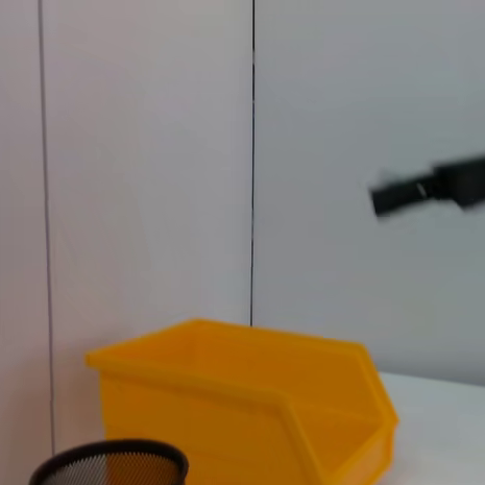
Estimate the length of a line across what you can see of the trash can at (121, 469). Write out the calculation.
Real size ≈ 8.1 cm
Endpoints: (38, 469), (187, 469)
Size in pixels = 187 - 38 = 149 px
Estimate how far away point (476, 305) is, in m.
0.831
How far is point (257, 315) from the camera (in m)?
0.924
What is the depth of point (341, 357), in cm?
54.3
